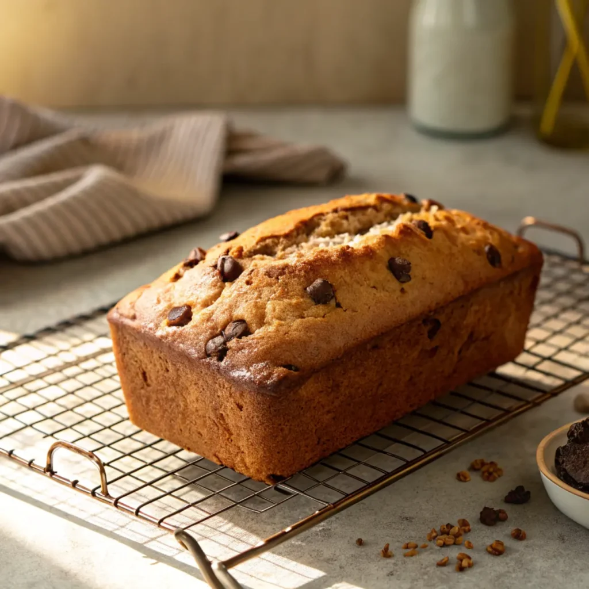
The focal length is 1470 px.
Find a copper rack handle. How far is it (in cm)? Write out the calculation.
Position in the image: (557, 229)
Endpoints: (522, 219), (584, 246)
Size in the image = sqrt((584 - 522)**2 + (246 - 219)**2) = 68 px
Actual size ~ 4.1 cm
Distance = focal length * actual size / size in the image = 1470 * 4.1 / 68 = 88.6 cm
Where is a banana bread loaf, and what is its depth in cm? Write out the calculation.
Position in the image: (320, 329)
Endpoints: (123, 389), (541, 262)
Size in the image = sqrt((541 - 123)**2 + (389 - 262)**2) = 437 px
Actual size ~ 21.3 cm
Distance = focal length * actual size / size in the image = 1470 * 21.3 / 437 = 71.6 cm
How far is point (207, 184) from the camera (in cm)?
104.7
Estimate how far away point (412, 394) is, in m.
0.744
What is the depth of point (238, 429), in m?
0.688
